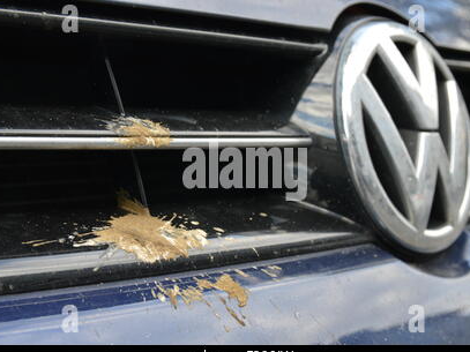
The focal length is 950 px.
[request] For the log: distance between the spot at <270, 83> and the circular chrome badge at <404, 136> in metres?
[reply] 0.08
[request] From the camera's point of view, which is nearer: the circular chrome badge at <404, 136> or the spot at <89, 22>?
[reply] spot at <89, 22>
[request] Checking: how far is the spot at <380, 305> from the spot at <89, 22> in metres?
[reply] 0.20
